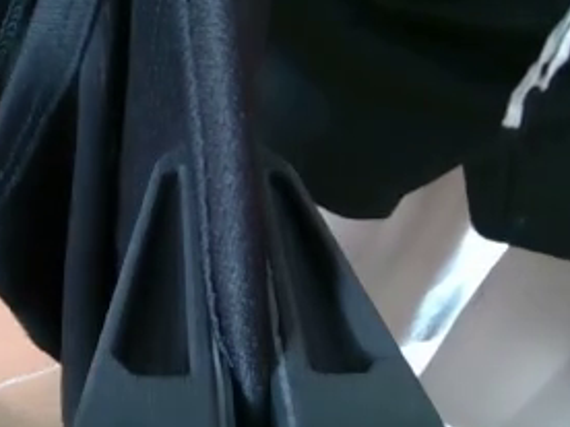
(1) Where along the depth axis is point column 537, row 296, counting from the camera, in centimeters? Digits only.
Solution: 92.4
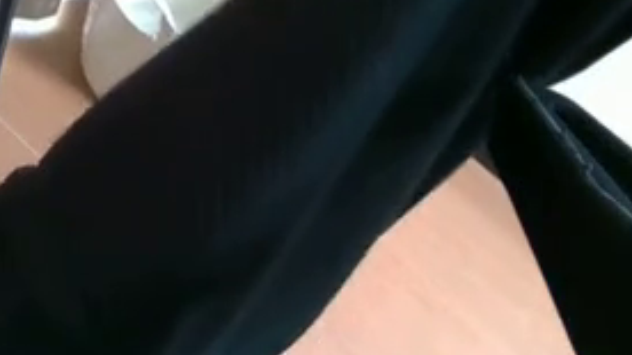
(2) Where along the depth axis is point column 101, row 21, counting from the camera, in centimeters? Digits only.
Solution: 131.2
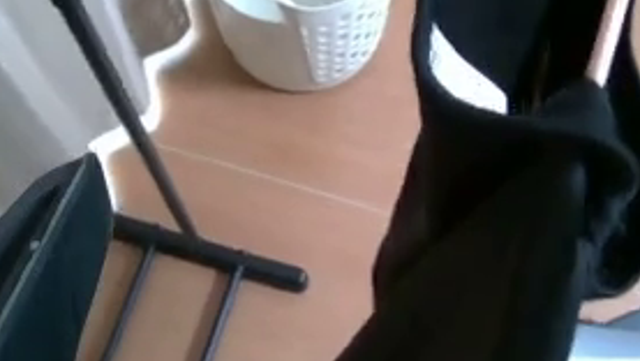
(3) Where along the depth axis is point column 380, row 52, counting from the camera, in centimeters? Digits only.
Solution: 154.3
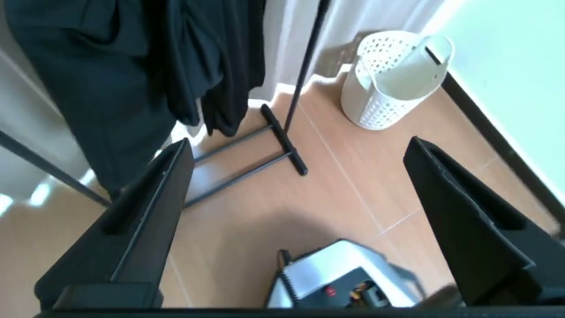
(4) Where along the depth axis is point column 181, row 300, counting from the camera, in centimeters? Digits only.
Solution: 107.4
